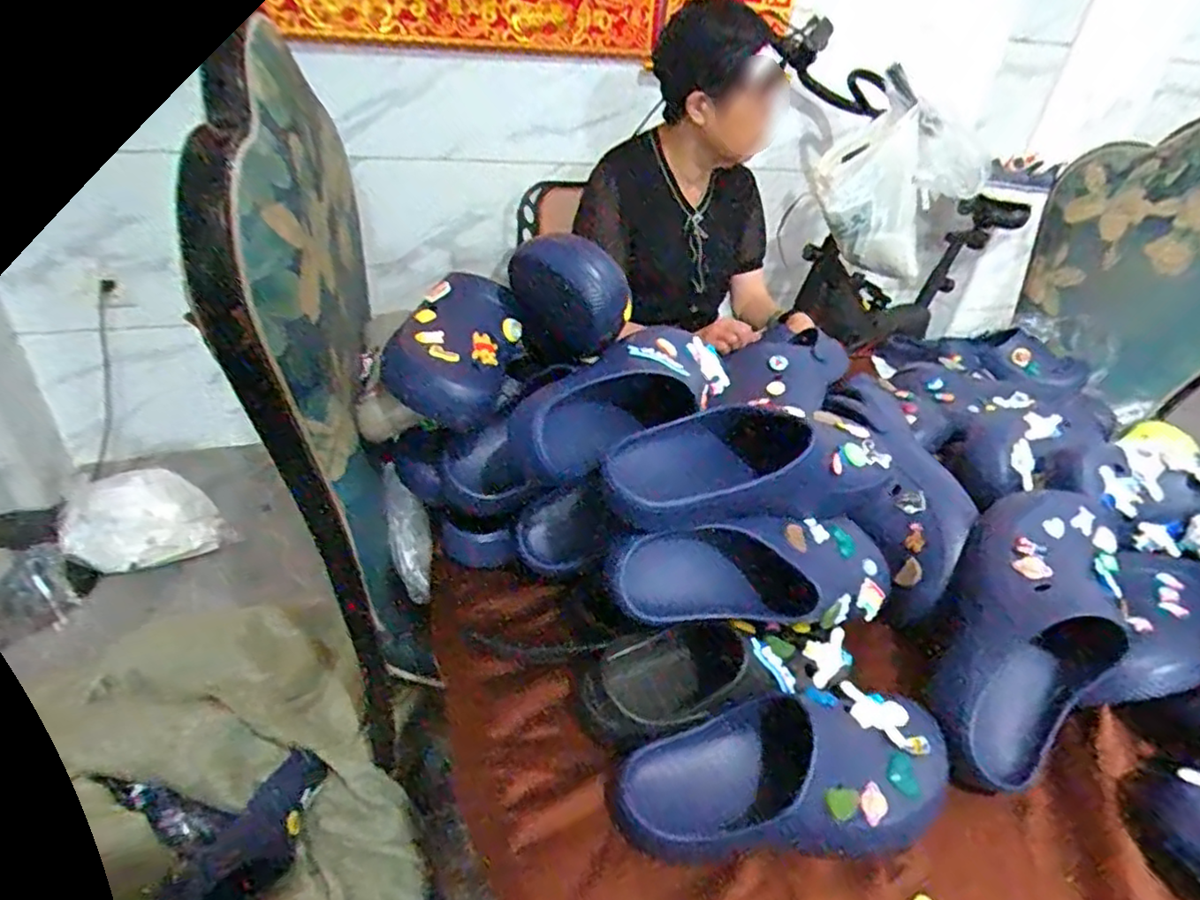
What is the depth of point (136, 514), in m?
1.350
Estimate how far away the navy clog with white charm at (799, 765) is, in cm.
50.1
